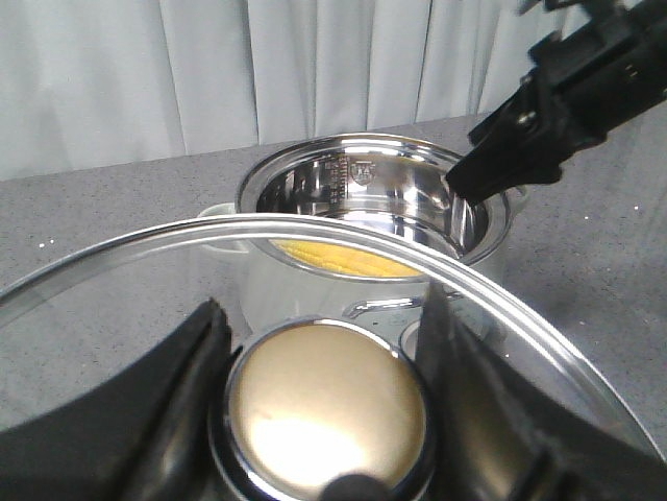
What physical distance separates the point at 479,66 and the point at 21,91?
2.295ft

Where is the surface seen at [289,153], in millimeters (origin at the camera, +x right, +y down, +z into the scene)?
(-45, -72, 504)

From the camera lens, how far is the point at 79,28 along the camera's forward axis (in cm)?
64.5

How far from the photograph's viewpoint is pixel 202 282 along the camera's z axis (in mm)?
547

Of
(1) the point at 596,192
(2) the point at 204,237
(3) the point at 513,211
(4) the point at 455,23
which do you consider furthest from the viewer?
(4) the point at 455,23

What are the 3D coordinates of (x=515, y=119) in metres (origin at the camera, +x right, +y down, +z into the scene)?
(0.104, -0.062, 0.296)

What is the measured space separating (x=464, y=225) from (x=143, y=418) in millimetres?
437

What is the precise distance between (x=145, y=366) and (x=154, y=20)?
67.5 centimetres

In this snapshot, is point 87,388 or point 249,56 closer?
point 87,388

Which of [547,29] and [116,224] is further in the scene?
[547,29]

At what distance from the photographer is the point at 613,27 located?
0.924 ft

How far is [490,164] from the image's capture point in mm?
324

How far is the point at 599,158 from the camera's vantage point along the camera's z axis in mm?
792

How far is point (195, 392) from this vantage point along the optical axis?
90 millimetres

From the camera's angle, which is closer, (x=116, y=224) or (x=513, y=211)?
(x=513, y=211)

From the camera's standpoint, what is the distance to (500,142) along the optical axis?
1.017ft

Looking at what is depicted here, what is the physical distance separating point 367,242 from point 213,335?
0.356 feet

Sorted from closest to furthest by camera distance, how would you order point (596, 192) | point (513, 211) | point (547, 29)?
point (513, 211) < point (596, 192) < point (547, 29)

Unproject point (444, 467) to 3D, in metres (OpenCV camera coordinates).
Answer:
(0.020, 0.043, 0.092)

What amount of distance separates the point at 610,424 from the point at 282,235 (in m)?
0.127

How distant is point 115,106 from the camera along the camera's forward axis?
71.3 centimetres

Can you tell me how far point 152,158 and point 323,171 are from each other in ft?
1.198

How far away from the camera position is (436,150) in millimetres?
514
